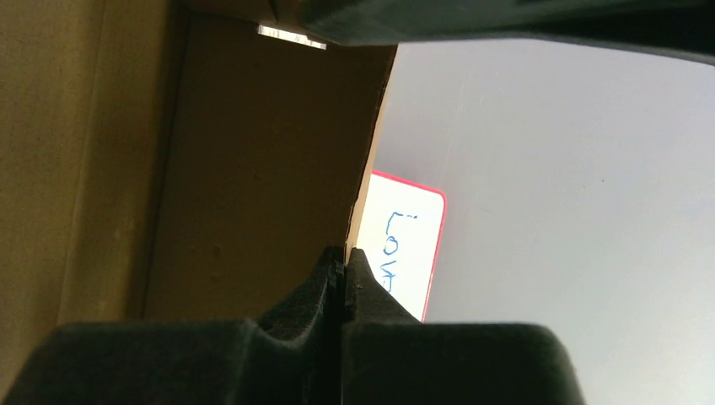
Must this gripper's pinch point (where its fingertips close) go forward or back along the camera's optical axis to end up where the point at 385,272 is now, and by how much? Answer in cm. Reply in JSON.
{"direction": "forward", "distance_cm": 36.5}

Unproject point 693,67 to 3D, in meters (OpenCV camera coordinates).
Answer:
(0.509, -0.208, 0.552)

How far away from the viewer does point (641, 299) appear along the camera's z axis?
0.643m

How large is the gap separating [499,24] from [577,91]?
2.033ft

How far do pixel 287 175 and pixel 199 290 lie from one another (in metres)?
0.066

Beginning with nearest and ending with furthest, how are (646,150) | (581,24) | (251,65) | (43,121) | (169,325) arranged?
1. (169,325)
2. (581,24)
3. (43,121)
4. (251,65)
5. (646,150)

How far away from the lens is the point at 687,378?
67.5cm

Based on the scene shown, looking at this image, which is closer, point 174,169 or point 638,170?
point 174,169

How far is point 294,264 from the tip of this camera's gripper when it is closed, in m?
0.029

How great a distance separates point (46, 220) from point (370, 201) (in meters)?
0.387

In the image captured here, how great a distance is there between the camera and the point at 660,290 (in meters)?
0.638

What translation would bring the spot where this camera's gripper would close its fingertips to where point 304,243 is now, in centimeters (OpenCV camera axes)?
(-1.9, -0.2, 1.3)

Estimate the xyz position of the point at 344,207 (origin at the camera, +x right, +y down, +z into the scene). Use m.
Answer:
(-0.007, 0.001, 0.160)

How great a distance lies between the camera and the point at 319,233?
6.36 inches

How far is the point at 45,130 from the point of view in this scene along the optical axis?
0.096 m

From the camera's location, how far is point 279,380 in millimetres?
44

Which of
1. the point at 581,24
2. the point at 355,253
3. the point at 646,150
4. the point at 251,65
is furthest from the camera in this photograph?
the point at 646,150

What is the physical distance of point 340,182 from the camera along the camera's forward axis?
159 millimetres

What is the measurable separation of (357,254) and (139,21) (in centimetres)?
11.0

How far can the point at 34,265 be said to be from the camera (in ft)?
0.336

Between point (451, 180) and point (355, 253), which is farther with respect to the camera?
point (451, 180)

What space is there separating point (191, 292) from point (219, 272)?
16 mm

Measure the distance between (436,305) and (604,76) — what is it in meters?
0.466

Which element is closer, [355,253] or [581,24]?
[581,24]

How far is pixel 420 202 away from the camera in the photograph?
547 millimetres

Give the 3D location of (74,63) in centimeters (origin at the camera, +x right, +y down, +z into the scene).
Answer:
(-8.0, -4.0, 10.1)

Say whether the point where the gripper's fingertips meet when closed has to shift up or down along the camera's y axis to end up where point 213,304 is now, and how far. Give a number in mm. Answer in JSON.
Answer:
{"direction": "down", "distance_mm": 26}
